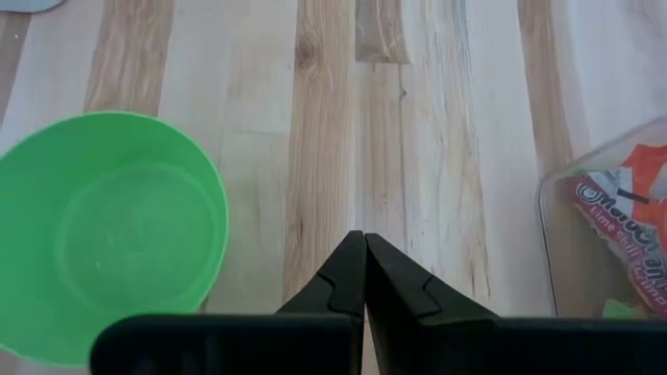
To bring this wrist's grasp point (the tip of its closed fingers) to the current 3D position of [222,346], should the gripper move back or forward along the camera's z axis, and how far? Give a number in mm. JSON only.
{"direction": "back", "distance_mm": 74}

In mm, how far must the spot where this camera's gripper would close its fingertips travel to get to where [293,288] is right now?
111

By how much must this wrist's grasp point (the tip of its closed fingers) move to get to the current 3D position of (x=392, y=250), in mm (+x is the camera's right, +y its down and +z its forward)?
(5, -2, -19)

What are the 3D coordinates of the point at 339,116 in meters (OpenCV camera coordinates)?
(0.004, -0.050, 0.235)

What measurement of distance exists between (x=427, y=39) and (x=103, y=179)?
0.245 m

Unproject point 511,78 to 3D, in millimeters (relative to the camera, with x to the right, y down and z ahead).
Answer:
(135, -84, 256)

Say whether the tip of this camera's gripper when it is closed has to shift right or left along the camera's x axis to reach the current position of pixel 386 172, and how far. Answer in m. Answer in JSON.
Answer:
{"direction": "right", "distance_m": 0.025}

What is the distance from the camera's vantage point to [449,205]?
22.7 centimetres

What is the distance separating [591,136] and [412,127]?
0.453 feet

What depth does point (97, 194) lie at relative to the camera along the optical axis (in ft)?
0.674

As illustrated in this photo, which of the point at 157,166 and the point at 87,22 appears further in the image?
the point at 87,22

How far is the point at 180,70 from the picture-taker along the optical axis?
0.761 feet

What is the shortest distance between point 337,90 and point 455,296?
7.78 inches

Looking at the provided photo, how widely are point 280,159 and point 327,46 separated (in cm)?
9.4

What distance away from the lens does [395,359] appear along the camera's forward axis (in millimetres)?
70

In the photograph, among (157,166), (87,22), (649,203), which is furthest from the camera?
(87,22)

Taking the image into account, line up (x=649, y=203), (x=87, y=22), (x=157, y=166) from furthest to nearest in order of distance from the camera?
(x=87, y=22)
(x=157, y=166)
(x=649, y=203)

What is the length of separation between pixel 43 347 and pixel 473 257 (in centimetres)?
23.4

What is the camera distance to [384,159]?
231 millimetres

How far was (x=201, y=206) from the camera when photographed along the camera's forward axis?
21.0 cm

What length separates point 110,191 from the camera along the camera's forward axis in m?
0.207

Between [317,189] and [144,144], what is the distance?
10.9 centimetres

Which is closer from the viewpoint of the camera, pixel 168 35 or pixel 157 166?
pixel 157 166

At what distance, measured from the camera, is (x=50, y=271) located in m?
0.184

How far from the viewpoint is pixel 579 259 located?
0.225 metres

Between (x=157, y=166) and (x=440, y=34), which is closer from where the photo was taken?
(x=157, y=166)

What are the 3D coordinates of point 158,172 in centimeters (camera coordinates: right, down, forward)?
(-11.0, -1.0, 21.2)
